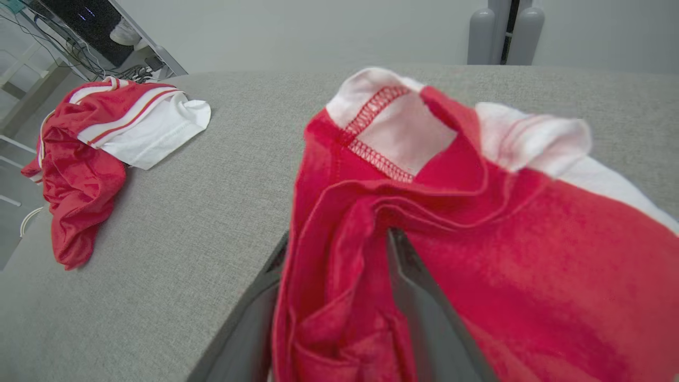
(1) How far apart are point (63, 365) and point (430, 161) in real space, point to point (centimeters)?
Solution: 31.7 centimeters
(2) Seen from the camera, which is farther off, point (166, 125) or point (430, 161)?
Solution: point (166, 125)
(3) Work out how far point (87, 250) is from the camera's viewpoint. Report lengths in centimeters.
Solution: 24.0 centimeters
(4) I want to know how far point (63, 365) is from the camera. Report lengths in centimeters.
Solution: 20.0 centimeters
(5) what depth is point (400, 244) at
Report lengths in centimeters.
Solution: 9.5 centimeters
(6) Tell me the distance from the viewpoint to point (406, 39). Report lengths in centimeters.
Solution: 50.2 centimeters
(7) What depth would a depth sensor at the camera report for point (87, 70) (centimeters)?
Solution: 144.9 centimeters
